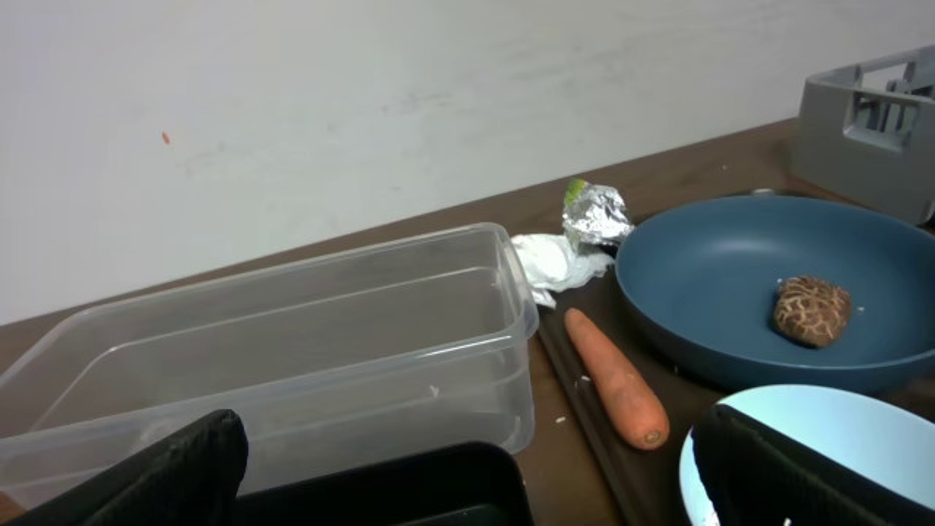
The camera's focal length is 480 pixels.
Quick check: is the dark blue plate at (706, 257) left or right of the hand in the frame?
right

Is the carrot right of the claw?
yes

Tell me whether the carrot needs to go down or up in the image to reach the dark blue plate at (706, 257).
up

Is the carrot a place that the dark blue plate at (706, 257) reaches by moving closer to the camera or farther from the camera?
closer

